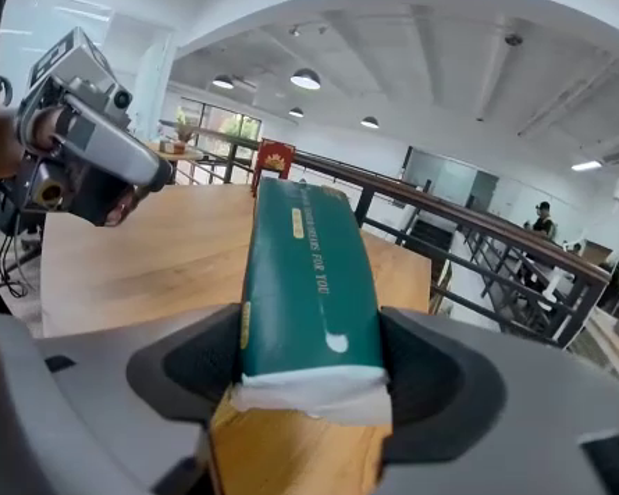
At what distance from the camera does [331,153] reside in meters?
7.380

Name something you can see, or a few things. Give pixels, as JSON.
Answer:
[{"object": "pack", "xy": [309, 266]}]

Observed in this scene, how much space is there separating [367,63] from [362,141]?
10.065ft

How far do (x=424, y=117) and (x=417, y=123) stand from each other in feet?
0.998

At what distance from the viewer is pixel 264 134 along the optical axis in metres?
7.378

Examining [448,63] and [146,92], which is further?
[448,63]

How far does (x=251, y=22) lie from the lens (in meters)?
1.447

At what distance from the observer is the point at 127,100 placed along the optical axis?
0.152 meters

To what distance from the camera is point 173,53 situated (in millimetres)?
2185

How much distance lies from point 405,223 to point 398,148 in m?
2.899

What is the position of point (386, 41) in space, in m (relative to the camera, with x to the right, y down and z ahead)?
(1.743, -4.405, 3.088)

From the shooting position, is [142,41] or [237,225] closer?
[237,225]

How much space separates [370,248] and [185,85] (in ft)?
22.754

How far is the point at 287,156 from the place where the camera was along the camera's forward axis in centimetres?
110.1

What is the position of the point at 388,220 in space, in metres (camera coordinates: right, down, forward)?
(2.350, -0.751, 6.003)

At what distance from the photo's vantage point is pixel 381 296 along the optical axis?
1.758 feet

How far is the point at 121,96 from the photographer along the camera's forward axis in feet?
0.471

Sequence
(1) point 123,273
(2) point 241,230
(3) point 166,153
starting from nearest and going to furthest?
(1) point 123,273
(2) point 241,230
(3) point 166,153
